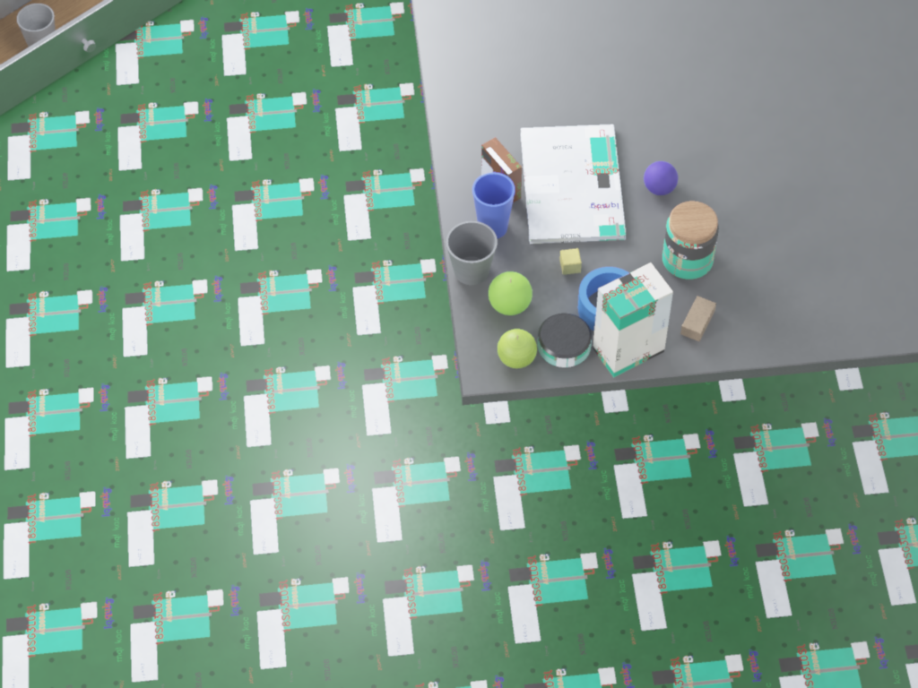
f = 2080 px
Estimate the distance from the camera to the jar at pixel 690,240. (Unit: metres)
The depth is 3.28 metres.
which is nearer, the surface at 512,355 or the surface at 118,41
It's the surface at 512,355.
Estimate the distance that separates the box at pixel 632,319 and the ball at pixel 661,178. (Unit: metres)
Looks like 0.36 metres.
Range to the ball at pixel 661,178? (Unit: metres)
Looks like 3.42 metres.
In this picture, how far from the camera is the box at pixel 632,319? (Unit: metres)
About 3.15 metres.
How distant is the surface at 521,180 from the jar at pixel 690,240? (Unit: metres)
0.32 metres or so.
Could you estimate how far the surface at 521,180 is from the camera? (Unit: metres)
The depth is 3.42 metres.
